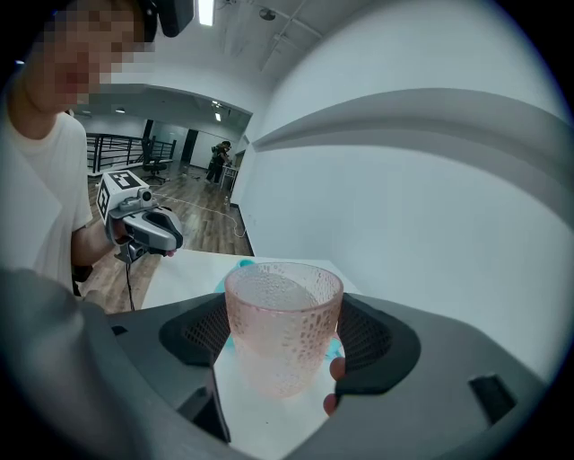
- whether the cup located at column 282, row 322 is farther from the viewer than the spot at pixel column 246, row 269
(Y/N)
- N
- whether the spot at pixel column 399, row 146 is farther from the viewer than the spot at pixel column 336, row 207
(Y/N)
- N
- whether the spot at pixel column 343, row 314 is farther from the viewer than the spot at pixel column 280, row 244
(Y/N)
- N
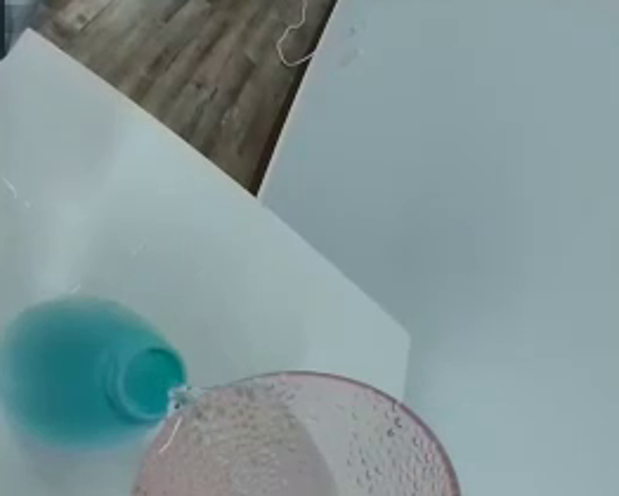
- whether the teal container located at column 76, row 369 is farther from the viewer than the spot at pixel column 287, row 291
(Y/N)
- N
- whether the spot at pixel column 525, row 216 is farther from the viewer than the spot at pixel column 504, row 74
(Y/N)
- N
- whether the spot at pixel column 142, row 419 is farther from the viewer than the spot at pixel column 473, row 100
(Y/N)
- N
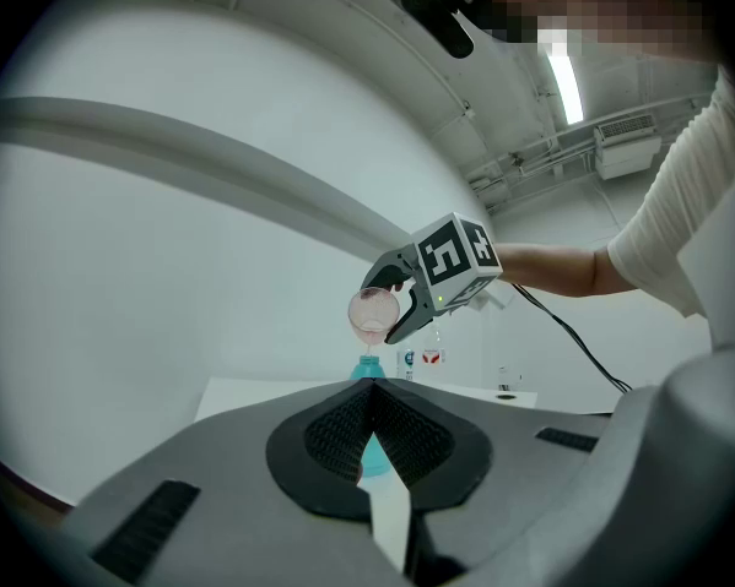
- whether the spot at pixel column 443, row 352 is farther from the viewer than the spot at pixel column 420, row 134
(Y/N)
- N
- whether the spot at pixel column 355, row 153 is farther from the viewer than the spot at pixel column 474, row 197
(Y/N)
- N
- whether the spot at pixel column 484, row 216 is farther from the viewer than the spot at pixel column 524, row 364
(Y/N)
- Y
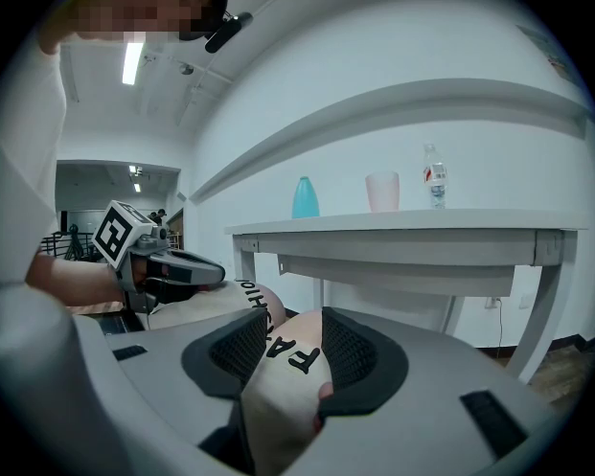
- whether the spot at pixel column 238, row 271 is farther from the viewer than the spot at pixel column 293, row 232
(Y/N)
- Y
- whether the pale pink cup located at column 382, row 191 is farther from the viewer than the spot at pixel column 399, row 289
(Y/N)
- Y
